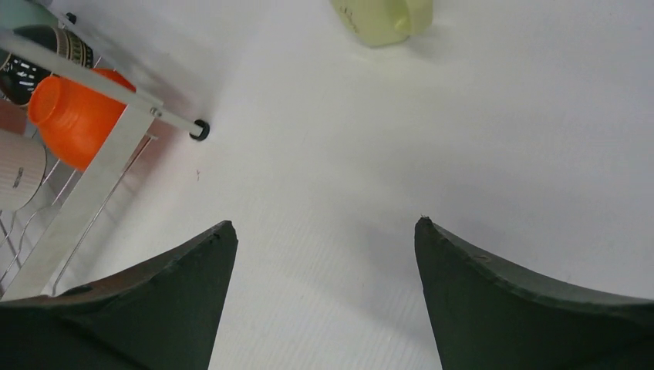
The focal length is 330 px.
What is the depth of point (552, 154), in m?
0.234
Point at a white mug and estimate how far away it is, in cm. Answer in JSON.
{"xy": [23, 158], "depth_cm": 36.4}
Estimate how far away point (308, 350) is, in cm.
26.9
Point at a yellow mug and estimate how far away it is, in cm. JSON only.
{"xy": [382, 21], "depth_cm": 25.6}
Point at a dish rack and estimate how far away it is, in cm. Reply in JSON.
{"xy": [42, 243], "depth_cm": 31.2}
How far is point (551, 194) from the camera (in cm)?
22.9
